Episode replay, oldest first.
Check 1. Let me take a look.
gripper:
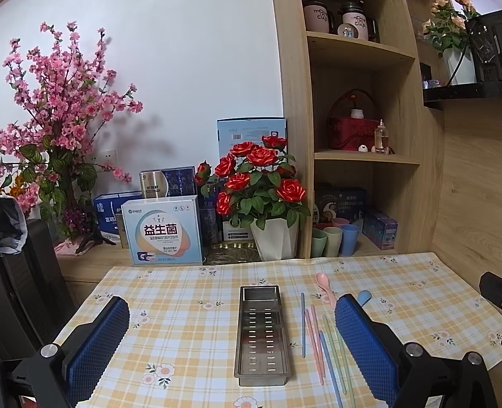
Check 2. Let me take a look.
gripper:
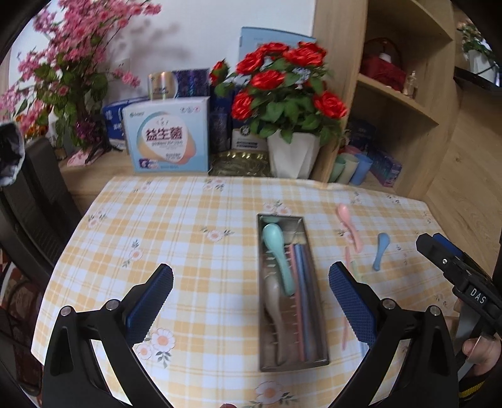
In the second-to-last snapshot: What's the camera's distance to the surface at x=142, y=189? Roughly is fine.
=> 92 cm
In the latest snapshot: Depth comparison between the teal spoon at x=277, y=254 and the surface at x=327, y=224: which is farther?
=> the surface at x=327, y=224
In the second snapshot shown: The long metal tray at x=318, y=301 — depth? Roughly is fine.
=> 26 cm
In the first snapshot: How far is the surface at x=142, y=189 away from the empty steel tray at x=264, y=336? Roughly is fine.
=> 71 cm
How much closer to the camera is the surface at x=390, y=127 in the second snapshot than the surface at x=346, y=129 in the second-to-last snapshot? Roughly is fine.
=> 25 cm
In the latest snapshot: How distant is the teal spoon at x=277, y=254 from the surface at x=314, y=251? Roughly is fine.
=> 9 cm
